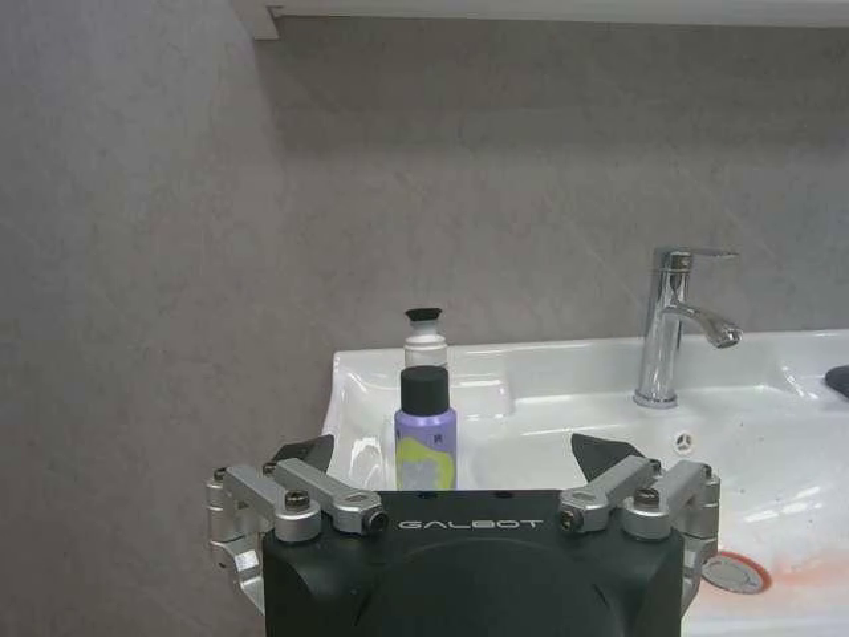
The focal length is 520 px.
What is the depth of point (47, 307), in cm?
61.7
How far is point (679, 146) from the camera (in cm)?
65.8
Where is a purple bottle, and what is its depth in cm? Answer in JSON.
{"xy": [426, 418], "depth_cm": 35.6}
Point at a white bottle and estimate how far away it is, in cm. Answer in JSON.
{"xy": [426, 348], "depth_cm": 46.2}
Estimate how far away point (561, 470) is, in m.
0.575
